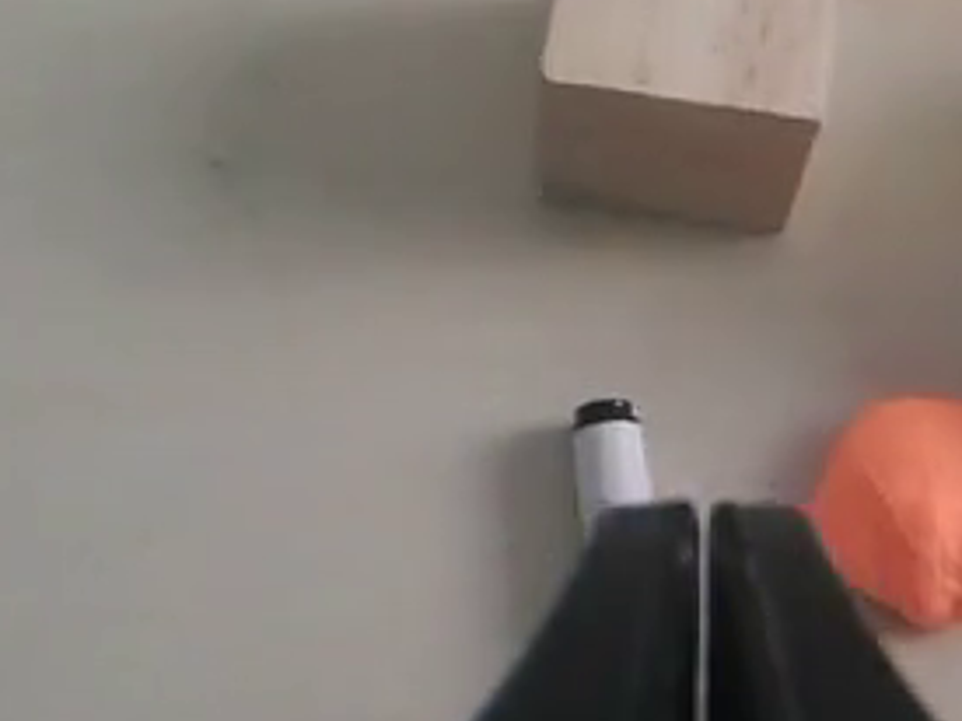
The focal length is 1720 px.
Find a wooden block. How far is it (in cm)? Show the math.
Position in the image: (690, 33)
Endpoints: (552, 22), (832, 65)
Apparent size = √((832 - 552)² + (65 - 22)²) = 283 px
Physical size ≈ 6.1 cm
Depth = focal length · physical size / apparent size = 1720 · 6.1 / 283 = 37.1 cm
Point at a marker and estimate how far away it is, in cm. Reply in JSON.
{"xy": [606, 428], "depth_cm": 37.4}
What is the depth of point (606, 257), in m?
0.409
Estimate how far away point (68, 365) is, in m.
0.385
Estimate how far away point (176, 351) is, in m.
0.388
